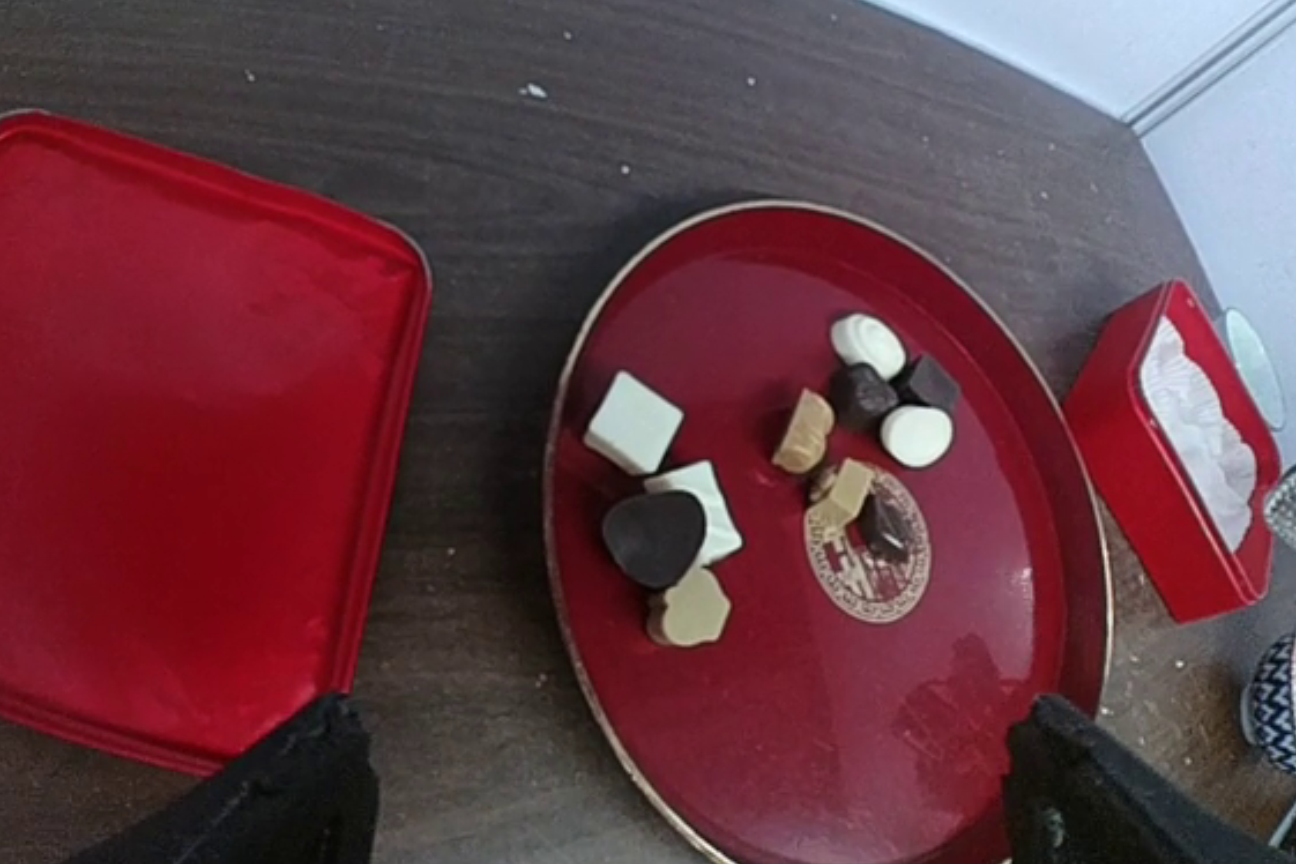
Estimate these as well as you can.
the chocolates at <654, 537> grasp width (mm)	33
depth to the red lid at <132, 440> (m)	0.192
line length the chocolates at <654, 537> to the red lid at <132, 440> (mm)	168
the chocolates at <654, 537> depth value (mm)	245
